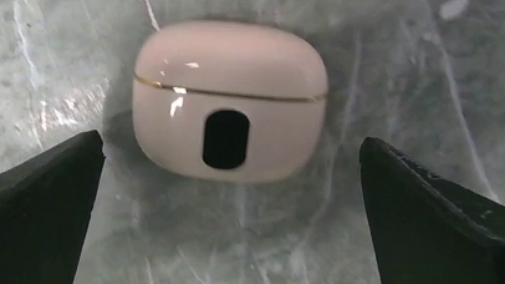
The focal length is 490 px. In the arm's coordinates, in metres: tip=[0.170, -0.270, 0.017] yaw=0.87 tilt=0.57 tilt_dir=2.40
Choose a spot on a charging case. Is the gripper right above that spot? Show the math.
Charging case: pixel (228, 94)
Going straight down, the gripper lands at: (230, 145)
Gap right in the image ~ 0.001 m
Gap up in the image ~ 0.023 m
Image right, in the arm's axes = (cos(yaw), sin(yaw)) = (cos(0.87), sin(0.87)) = (0.645, 0.764)
Image up, in the arm's axes = (-sin(yaw), cos(yaw)) = (-0.764, 0.645)
Move = gap right * image right + gap up * image up = 0.001 * (0.645, 0.764) + 0.023 * (-0.764, 0.645) = (-0.017, 0.016) m
Goal = tip + move = (0.170, -0.270) + (-0.017, 0.016) = (0.153, -0.254) m
Distance to move = sqrt((-0.017)**2 + 0.016**2) = 0.023 m
Lined up (within 0.02 m)? 0.023 >= 0.02, so no
